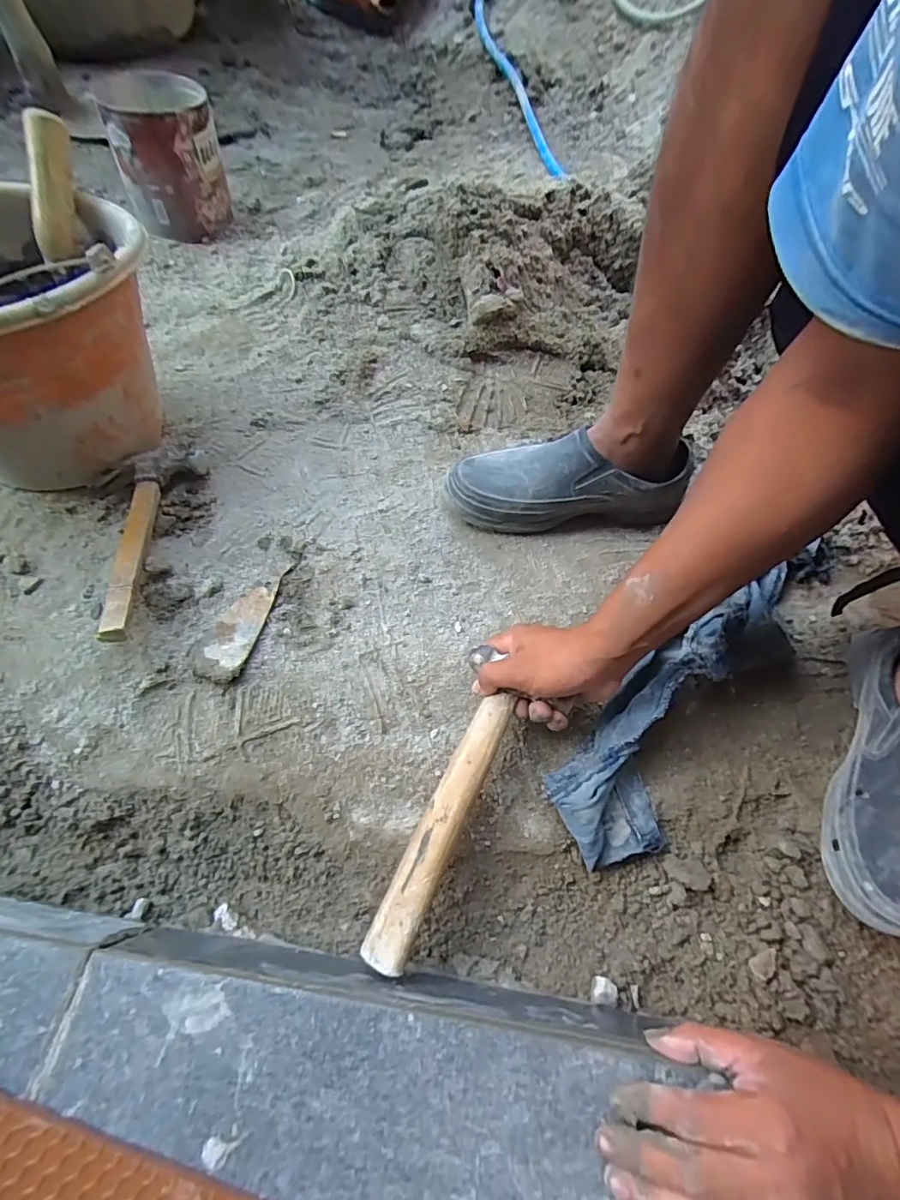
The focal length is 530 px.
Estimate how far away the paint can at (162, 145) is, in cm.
82.5
